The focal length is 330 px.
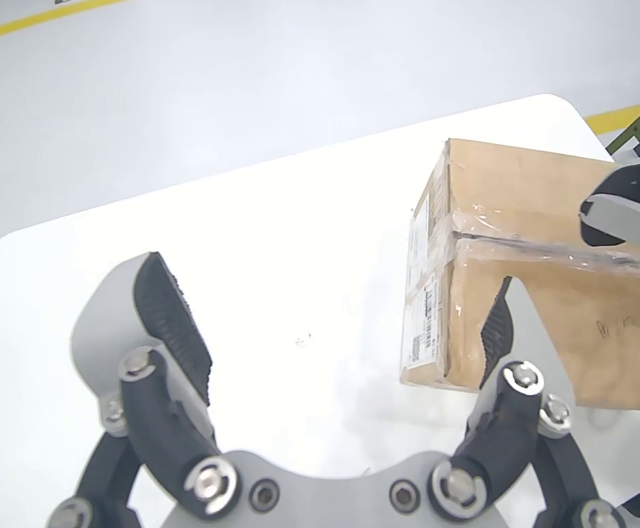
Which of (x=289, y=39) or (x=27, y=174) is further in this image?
(x=289, y=39)

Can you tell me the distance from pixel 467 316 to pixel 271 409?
257 mm

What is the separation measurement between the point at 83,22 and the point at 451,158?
2.043 meters

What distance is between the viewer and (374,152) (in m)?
0.517

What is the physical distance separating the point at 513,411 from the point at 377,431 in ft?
1.163

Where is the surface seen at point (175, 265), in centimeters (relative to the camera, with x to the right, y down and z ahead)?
(-19.6, 0.2, 45.5)

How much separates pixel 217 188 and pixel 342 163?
19.3cm

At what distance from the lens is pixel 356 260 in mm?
456

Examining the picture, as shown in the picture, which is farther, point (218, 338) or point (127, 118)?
point (127, 118)

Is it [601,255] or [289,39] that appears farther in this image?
[289,39]

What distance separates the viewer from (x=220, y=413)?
15.36 inches

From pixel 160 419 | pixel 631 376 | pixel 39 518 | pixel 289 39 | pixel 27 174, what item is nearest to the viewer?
pixel 160 419

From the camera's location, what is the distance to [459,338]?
0.826ft

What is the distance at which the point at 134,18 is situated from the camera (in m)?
1.532

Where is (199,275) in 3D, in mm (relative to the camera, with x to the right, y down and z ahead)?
(-162, 15, 450)

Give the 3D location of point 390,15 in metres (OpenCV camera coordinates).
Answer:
(0.343, -1.226, 1.563)

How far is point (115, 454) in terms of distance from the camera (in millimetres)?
77

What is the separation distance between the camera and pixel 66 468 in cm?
36.9

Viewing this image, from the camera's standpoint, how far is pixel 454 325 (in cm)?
25.5

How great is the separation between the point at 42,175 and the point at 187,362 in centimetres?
152.9

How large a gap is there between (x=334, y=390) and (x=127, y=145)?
4.231ft

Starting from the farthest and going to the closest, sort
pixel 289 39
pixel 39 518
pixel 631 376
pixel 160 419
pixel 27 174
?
pixel 289 39 > pixel 27 174 > pixel 39 518 > pixel 631 376 > pixel 160 419

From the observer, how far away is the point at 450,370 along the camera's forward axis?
0.245m
